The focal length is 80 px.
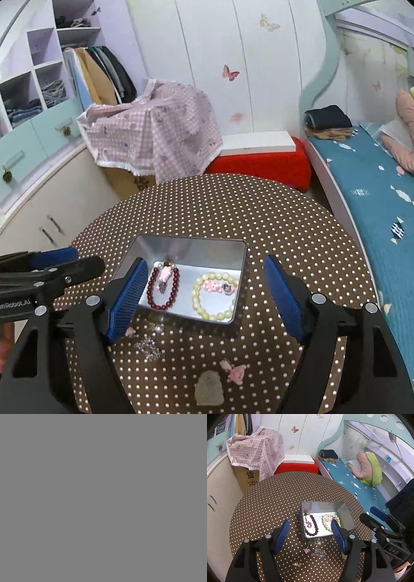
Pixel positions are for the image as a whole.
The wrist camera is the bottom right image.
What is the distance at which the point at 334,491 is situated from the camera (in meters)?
0.364

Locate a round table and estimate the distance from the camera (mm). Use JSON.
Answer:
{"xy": [271, 498], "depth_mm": 268}

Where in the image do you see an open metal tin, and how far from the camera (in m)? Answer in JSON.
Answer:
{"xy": [327, 507], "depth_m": 0.246}

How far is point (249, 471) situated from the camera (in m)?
0.653

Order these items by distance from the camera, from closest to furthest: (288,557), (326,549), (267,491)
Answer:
(288,557)
(326,549)
(267,491)

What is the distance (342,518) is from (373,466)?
136.0 centimetres

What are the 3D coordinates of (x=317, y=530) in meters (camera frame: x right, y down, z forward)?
(0.022, 0.090, 0.232)

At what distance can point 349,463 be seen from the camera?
132.6 cm

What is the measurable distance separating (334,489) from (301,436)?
1.299 metres

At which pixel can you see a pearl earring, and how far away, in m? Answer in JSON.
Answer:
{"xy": [318, 542], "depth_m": 0.208}

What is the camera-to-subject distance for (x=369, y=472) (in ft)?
3.343

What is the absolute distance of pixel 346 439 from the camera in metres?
1.169

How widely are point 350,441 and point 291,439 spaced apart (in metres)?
1.221

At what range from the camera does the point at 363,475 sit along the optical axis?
3.597 ft

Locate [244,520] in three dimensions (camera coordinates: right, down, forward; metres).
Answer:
(-0.214, 0.065, 0.189)

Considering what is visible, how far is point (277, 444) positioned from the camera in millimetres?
809

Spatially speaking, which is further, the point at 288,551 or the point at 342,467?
the point at 342,467

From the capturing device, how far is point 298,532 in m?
0.219

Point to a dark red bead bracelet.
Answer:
(315,527)

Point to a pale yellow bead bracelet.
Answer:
(325, 524)

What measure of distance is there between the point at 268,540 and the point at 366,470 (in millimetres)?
1480

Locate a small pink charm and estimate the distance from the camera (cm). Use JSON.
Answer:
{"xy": [306, 550], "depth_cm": 18.8}

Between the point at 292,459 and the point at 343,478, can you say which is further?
the point at 292,459
